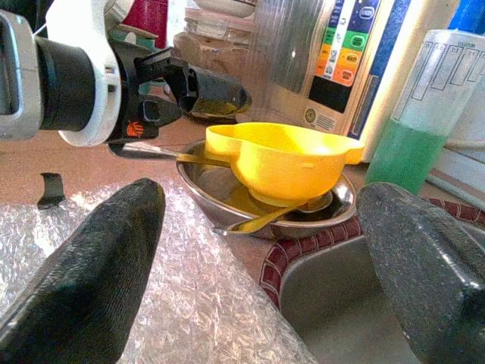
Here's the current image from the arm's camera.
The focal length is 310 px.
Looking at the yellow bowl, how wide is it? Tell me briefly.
Just about 4.6 in.
